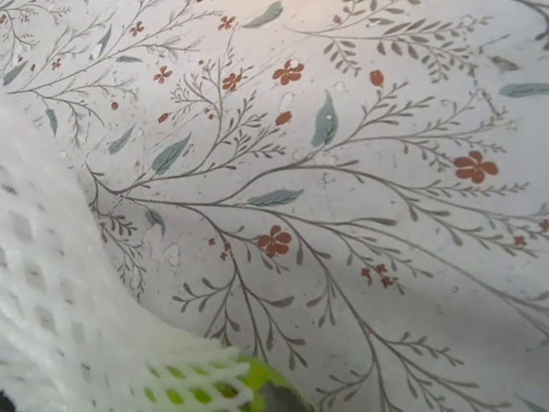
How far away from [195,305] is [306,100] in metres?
0.120

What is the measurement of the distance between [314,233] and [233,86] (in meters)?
0.107

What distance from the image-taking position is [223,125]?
29.0 centimetres

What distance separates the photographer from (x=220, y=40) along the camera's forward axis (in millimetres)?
320

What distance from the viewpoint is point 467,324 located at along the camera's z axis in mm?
214

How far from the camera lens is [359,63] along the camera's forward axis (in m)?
0.274

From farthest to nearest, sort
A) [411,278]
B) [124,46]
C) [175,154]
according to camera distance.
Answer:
[124,46], [175,154], [411,278]

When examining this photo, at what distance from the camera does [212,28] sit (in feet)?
1.073

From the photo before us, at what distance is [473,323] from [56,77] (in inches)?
13.06

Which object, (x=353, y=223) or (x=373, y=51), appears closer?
(x=353, y=223)

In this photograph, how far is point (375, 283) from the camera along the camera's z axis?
0.752 feet

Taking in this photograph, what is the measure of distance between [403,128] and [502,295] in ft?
0.255

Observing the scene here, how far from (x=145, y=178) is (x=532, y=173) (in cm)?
19.1

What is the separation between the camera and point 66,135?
1.114 feet

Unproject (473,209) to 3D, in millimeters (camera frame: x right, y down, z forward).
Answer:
(76, -1, 229)

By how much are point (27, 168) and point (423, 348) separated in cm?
16.9

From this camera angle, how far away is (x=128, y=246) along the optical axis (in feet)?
0.916

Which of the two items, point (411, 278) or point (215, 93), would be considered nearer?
point (411, 278)

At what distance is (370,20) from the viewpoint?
11.16 inches

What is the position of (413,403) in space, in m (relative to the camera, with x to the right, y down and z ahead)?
(0.047, 0.066, 0.209)

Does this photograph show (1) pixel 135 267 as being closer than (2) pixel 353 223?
No

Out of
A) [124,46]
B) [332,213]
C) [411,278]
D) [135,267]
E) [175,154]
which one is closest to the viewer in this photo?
[411,278]

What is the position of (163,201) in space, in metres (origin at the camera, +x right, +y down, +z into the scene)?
(-0.066, -0.002, 0.283)
